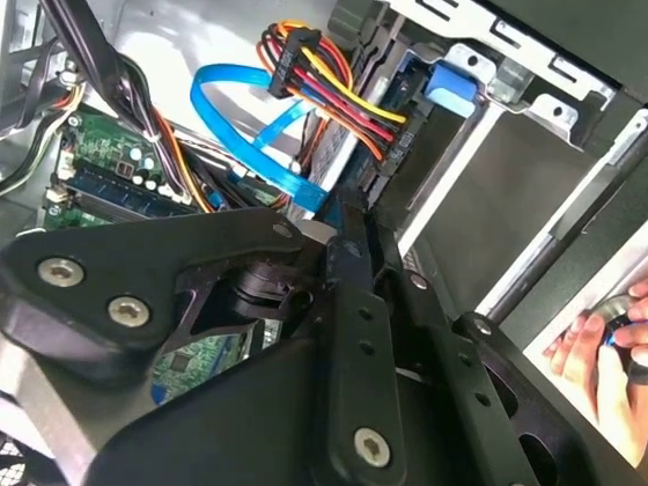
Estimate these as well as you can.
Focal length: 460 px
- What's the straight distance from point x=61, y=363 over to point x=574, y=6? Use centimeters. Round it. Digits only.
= 15
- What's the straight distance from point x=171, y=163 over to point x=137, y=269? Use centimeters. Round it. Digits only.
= 19
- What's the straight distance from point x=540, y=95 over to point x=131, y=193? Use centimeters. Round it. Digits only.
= 26
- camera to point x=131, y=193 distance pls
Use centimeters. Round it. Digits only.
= 31
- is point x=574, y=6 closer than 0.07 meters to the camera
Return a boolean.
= false
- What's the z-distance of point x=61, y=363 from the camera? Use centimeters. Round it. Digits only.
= 7
